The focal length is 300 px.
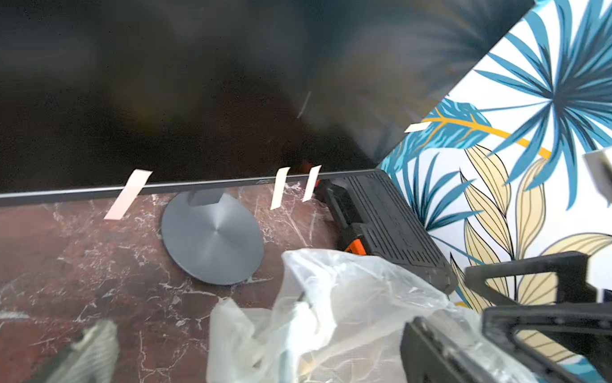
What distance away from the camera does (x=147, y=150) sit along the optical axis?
0.274 metres

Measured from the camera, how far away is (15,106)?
0.576 ft

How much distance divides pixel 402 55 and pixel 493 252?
575 mm

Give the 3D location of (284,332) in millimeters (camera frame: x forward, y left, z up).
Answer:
(199, 16, -82)

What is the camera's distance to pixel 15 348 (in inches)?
11.94

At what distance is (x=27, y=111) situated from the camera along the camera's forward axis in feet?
0.601

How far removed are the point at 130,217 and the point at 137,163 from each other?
9.74 inches

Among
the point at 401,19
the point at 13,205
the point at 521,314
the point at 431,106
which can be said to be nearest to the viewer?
the point at 521,314

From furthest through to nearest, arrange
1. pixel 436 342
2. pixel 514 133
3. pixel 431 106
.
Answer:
1. pixel 514 133
2. pixel 431 106
3. pixel 436 342

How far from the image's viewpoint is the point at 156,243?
1.563ft

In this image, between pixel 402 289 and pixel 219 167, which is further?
pixel 219 167

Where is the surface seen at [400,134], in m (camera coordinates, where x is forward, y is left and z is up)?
(0.564, -0.164, 0.099)

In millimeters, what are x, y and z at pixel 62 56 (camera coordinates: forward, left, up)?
(170, 162, 83)

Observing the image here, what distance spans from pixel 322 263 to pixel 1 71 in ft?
0.843

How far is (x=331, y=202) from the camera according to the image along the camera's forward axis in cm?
76.7

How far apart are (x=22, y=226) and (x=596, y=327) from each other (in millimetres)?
573

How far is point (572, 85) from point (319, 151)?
1.906 feet

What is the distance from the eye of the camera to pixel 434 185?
897 millimetres

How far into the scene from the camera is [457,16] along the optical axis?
379mm

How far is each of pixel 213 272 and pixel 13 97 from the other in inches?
14.77

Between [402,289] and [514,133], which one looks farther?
[514,133]

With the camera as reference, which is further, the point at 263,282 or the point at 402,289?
the point at 263,282

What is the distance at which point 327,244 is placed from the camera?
28.51 inches
